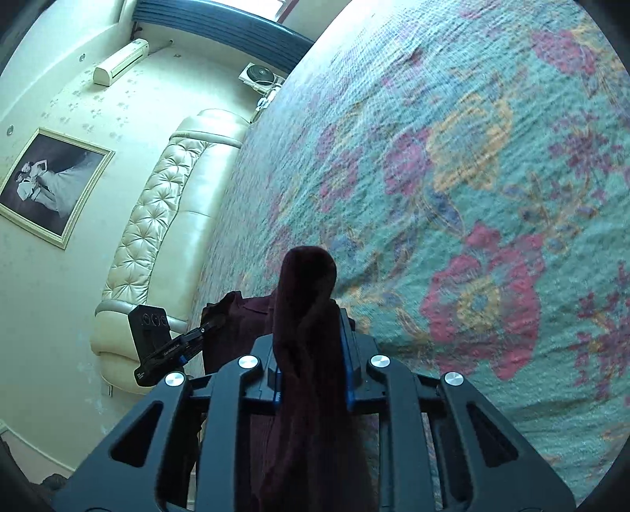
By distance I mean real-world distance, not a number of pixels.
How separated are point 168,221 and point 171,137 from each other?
78.5 centimetres

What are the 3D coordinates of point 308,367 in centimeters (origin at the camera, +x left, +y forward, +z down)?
(0.2, 9.2, 4.7)

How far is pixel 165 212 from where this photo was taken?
1.205 m

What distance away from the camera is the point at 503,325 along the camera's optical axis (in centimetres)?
7.7

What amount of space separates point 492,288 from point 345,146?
22.1 centimetres

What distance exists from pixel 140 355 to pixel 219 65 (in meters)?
3.044

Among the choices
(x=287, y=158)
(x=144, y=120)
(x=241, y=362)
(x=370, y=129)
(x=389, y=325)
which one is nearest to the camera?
(x=241, y=362)

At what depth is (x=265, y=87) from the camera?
2.047 metres

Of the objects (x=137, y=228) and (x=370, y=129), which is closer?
(x=370, y=129)

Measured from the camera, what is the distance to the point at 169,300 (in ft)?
3.363

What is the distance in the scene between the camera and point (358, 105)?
25.7 centimetres

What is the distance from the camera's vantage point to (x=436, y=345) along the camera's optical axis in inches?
4.14

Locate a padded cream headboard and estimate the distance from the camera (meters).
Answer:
(158, 221), 1.170 meters

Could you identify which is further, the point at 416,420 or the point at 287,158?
the point at 287,158

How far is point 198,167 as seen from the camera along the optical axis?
136.9 cm

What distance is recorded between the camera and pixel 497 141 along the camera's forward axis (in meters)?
0.096

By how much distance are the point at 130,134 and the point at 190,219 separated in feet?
3.735

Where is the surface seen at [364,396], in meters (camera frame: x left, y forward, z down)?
(-0.015, 0.063, 0.043)
